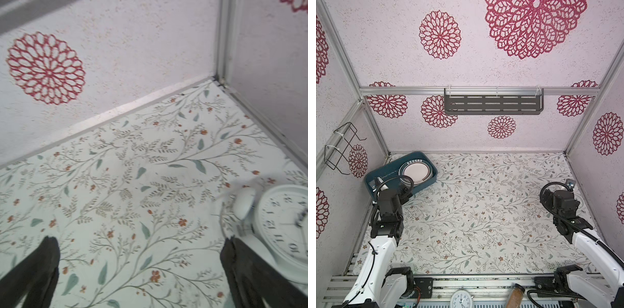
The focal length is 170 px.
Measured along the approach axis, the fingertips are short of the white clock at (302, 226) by nine centimetres.
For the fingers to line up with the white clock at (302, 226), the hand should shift twenty-one centimetres right.
